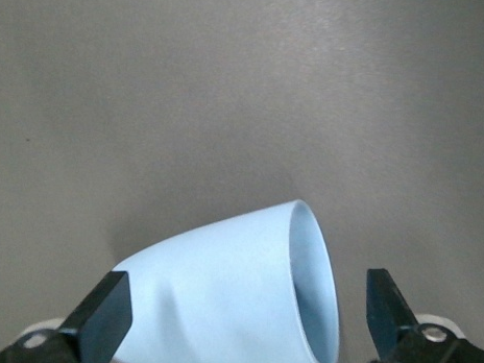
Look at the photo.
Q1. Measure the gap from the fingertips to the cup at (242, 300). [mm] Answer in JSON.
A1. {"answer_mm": 5}

